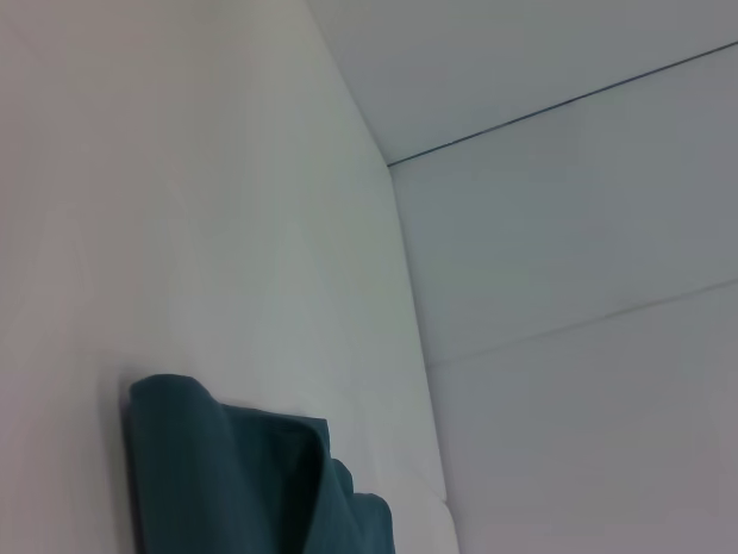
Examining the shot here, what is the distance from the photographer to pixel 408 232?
1.144 m

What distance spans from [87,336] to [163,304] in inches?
2.71

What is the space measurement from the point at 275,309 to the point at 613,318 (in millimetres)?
574

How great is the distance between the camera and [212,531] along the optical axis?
0.284m

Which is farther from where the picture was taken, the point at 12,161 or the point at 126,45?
the point at 126,45

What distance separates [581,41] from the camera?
1045mm

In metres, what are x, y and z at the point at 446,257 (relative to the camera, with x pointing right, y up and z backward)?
(0.118, 0.029, -1.096)

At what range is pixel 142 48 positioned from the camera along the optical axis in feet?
1.436

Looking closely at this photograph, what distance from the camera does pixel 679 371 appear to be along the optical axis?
0.882 metres

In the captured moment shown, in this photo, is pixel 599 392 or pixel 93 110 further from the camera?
pixel 599 392

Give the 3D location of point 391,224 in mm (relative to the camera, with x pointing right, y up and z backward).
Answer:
(33, 79, -1086)

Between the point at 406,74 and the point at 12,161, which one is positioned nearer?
the point at 12,161

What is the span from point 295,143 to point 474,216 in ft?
1.539

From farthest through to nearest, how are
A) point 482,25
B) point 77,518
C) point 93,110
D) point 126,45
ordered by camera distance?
point 482,25 > point 126,45 > point 93,110 > point 77,518

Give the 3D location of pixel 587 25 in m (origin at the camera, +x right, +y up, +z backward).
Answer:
(0.304, 0.351, -1.025)

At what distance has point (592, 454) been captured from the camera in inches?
34.40

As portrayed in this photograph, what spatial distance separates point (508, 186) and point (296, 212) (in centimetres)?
55.2

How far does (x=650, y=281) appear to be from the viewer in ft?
3.117

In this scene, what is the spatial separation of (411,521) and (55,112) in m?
0.523

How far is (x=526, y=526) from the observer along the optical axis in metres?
0.866

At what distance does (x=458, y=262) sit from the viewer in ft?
3.553

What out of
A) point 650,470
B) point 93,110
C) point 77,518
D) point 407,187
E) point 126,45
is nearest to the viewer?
point 77,518

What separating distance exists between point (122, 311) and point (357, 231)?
1.757ft
